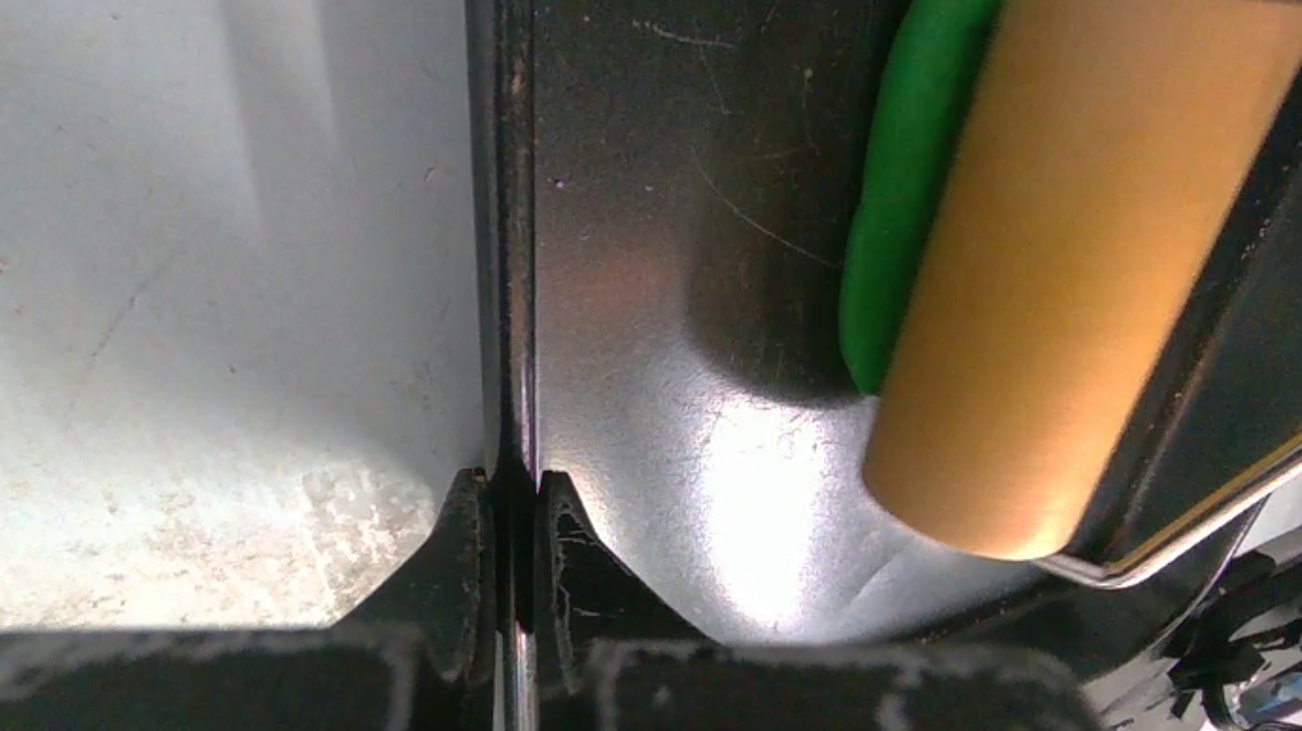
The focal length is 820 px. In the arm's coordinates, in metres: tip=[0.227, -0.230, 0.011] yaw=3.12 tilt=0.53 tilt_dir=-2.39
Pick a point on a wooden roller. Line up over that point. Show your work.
Wooden roller: at (1142, 67)
Spot straight below the gripper: (508, 470)
Error right in the picture ≈ 0.082 m
Error up in the picture ≈ 0.073 m
Picture right, in the arm's axes = (cos(yaw), sin(yaw)) = (cos(3.12), sin(3.12)) = (-1.000, 0.022)
Picture up, in the arm's axes = (-sin(yaw), cos(yaw)) = (-0.022, -1.000)
Move = error right × picture right + error up × picture up = 0.082 × (-1.000, 0.022) + 0.073 × (-0.022, -1.000) = (-0.084, -0.071) m
Target = tip + move = (0.227, -0.230) + (-0.084, -0.071) = (0.143, -0.301) m
Length of the move = √((-0.084)² + (-0.071)²) = 0.110 m
Lined up before moving (within 0.02 m)? 0.110 ≥ 0.02, so no
